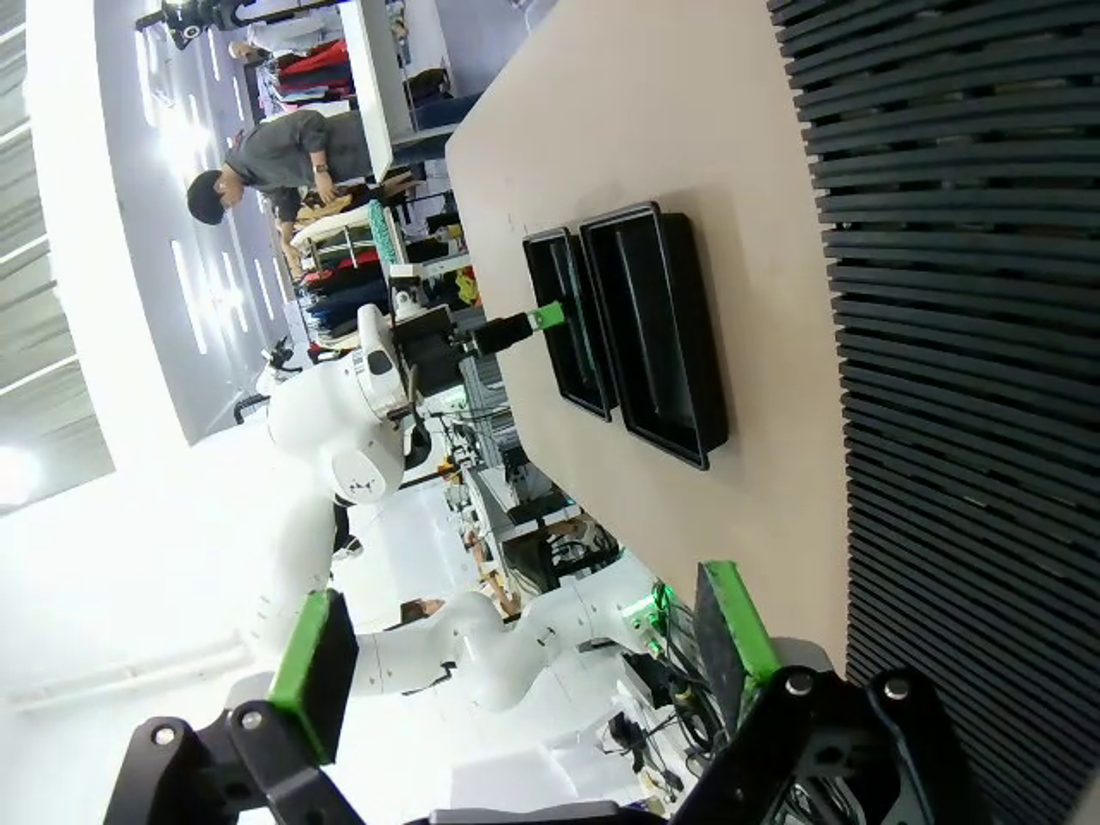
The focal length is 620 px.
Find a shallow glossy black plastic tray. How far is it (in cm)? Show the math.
Location: (640, 248)
Edges: (630, 208), (691, 464)
Apparent size = √((691 − 630)² + (464 − 208)²) = 263 px
True size ≈ 19.3 cm
Distance from the camera = focal length × true size / apparent size = 620 × 19.3 / 263 = 45.5 cm
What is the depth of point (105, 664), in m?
3.562
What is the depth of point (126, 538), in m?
3.532
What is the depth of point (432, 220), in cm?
315.0
